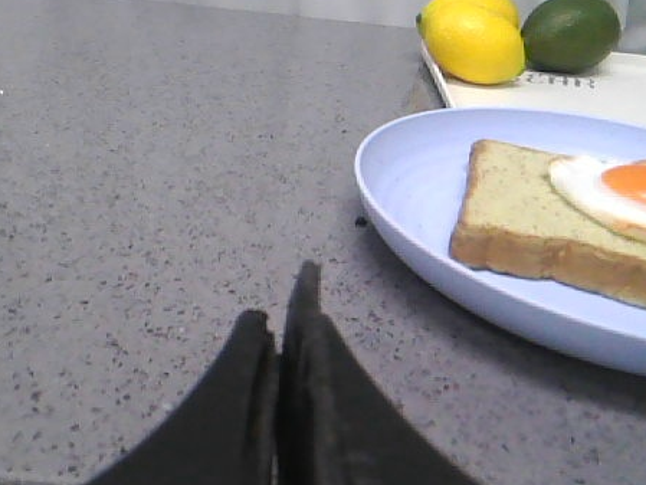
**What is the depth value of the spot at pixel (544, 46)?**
Close to 60.0 cm.

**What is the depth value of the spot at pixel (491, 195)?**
Close to 31.9 cm.

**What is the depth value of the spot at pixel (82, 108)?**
Close to 43.8 cm.

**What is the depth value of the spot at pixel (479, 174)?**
Close to 34.1 cm.

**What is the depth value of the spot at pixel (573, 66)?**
Close to 60.9 cm.

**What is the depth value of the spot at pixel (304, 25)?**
Close to 71.5 cm.

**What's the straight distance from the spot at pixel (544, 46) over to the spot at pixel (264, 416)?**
Best guess: 57.2 cm.

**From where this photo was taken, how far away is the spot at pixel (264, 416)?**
I'd say 9.7 cm.

